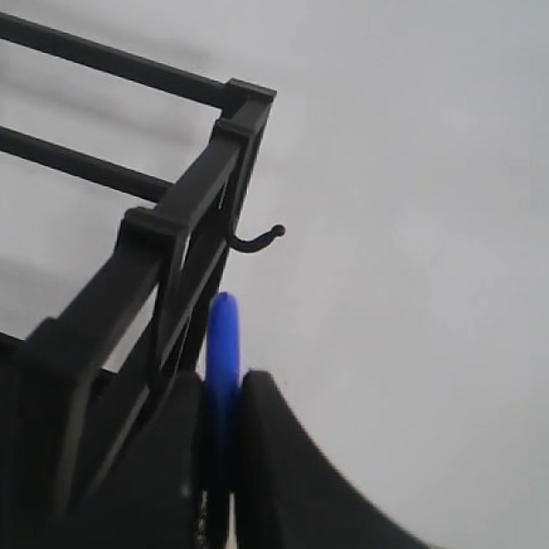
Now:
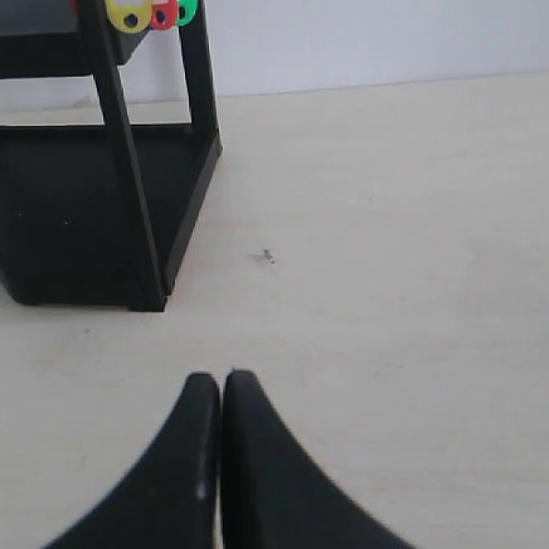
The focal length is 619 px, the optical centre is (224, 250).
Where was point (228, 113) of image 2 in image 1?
hidden
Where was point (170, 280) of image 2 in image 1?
out of view
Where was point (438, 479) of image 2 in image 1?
out of view
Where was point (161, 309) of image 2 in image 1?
out of view
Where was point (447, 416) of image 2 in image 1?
out of view
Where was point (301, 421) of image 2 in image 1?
out of view
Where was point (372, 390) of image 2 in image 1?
out of view
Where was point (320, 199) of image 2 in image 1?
out of view
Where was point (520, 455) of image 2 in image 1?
out of view
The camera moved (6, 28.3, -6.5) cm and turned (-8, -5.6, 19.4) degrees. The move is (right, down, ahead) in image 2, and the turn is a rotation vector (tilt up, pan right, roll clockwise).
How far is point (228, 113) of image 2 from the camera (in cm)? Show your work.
Match in image 1: hidden, so can't triangulate
Estimated depth ≈ 65.0 cm
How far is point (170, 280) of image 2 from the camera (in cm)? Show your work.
Match in image 1: out of view, so can't triangulate
Estimated depth ≈ 40.7 cm
